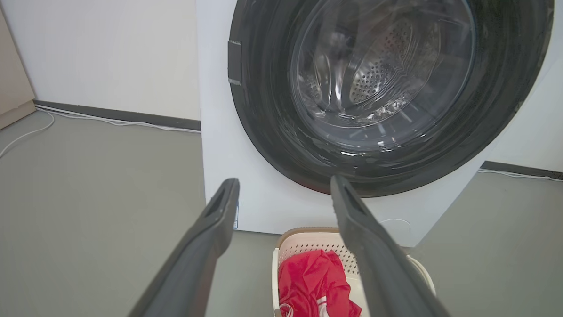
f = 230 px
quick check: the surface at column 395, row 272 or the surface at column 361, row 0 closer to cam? the surface at column 395, row 272
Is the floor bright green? No, the floor is grey.
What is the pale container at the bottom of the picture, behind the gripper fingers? A laundry basket
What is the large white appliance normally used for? Washing clothes
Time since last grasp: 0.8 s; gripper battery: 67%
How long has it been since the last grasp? It has been 0.8 s since the last grasp.
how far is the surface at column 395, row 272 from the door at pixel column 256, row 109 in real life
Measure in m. 0.377 m
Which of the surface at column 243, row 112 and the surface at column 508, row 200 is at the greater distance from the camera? the surface at column 508, row 200
